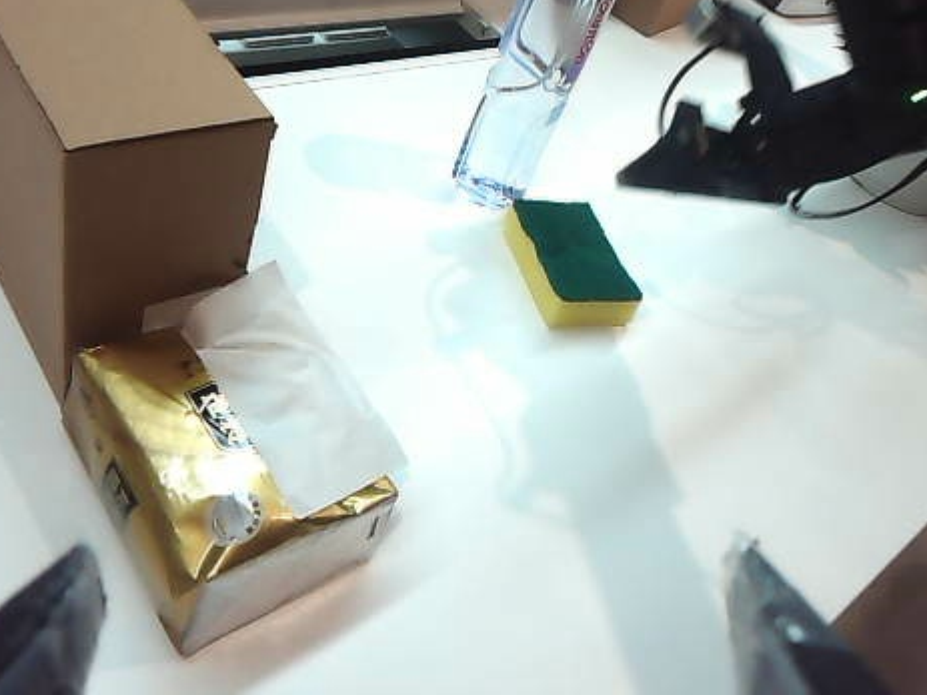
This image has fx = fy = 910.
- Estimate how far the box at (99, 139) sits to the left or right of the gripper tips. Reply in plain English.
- Roughly 15.5 cm to the left for the box at (99, 139).
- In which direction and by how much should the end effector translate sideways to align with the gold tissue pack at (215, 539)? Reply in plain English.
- Looks like 11.1 cm to the left.
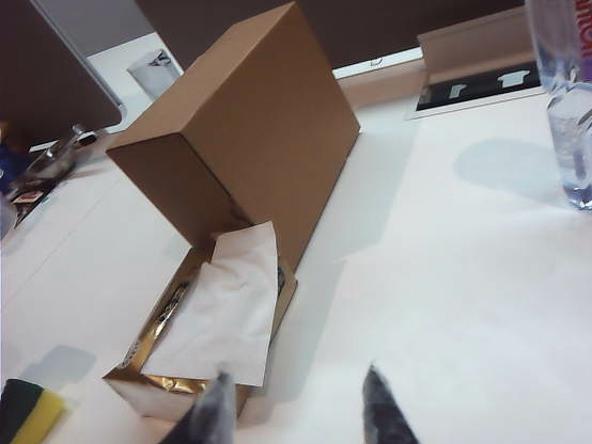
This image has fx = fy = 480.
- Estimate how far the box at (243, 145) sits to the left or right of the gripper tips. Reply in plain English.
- Roughly 8.6 cm to the left for the box at (243, 145).
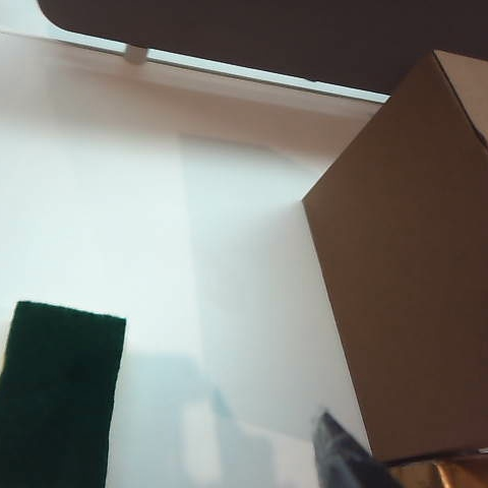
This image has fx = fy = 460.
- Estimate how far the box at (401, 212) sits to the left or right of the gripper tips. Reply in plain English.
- Roughly 16.0 cm to the right for the box at (401, 212).
